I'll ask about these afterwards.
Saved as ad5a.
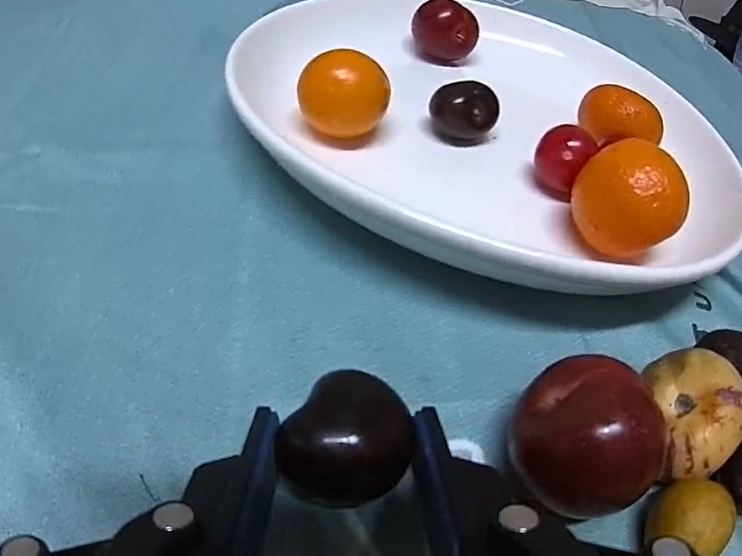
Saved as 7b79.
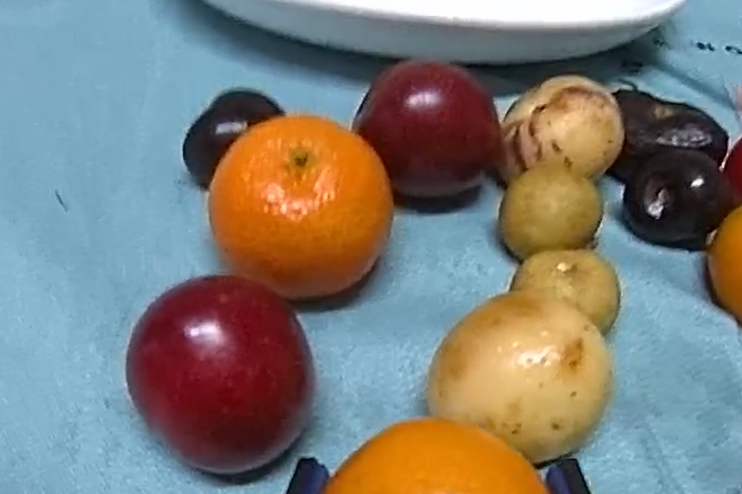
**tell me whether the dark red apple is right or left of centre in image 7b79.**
left

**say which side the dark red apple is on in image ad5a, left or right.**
right

